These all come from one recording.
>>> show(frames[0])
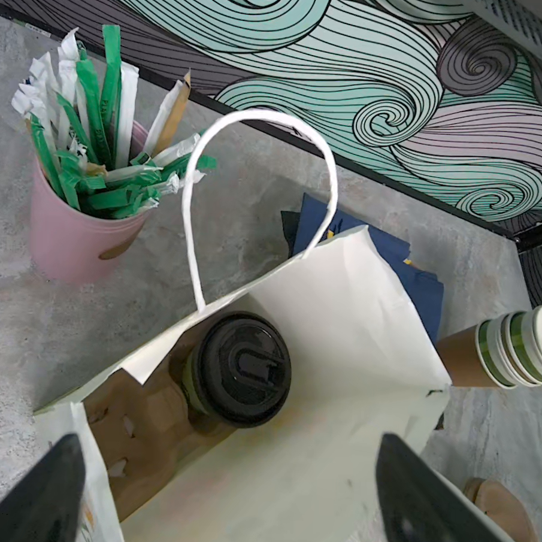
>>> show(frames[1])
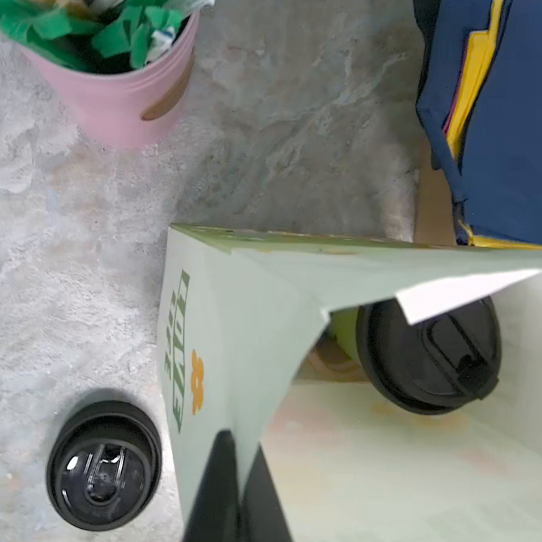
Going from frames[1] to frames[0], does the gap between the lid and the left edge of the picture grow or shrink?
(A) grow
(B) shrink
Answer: A
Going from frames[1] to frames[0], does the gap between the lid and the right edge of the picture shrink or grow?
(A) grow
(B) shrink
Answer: B
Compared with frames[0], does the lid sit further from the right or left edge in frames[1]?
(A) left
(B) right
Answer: B
